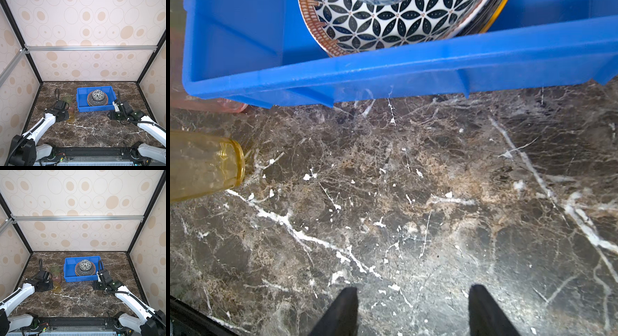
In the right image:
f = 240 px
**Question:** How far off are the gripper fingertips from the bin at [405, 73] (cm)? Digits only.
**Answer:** 11.7

